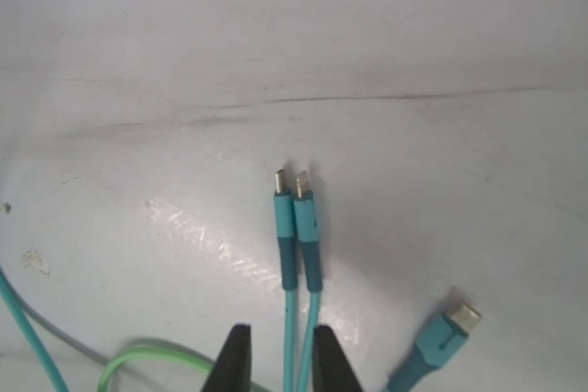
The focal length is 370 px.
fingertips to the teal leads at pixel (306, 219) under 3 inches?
yep
